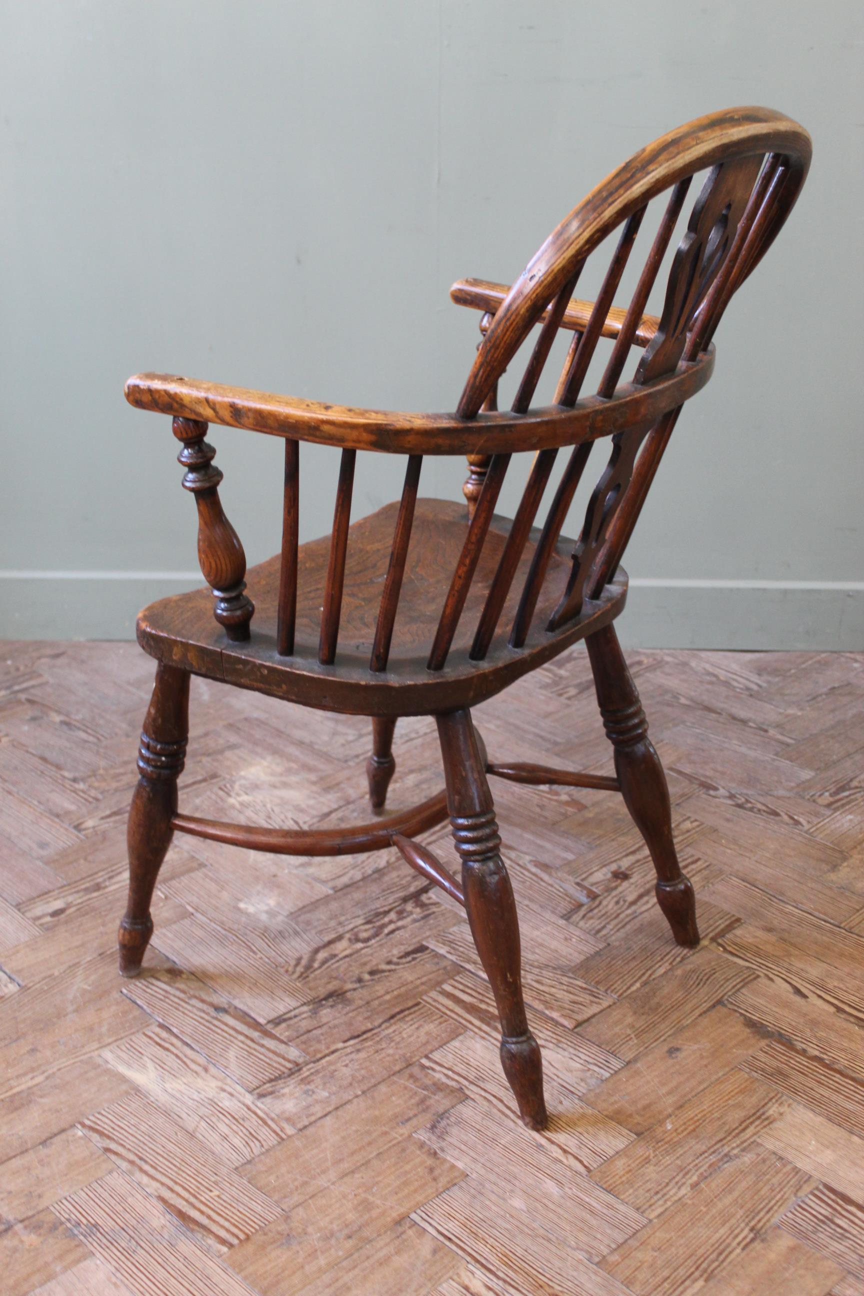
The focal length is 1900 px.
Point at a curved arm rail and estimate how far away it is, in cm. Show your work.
Position in the image: (421, 425)
Edge pixels: (126, 394), (701, 389)
Apparent span = sqrt((701 - 126)^2 + (394 - 389)^2) = 575 px
Real span ≈ 56.7 cm
Depth = focal length * real span / apparent span = 1900 * 56.7 / 575 = 187.4 cm
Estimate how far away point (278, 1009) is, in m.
2.316
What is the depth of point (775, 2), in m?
2.927
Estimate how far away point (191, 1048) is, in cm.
225.0
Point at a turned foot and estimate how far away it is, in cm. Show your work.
Position in the image: (153, 808)
Edge pixels: (127, 976), (174, 668)
Apparent span = sqrt((174 - 127)^2 + (976 - 668)^2) = 312 px
Real span ≈ 36.9 cm
Depth = focal length * real span / apparent span = 1900 * 36.9 / 312 = 224.7 cm
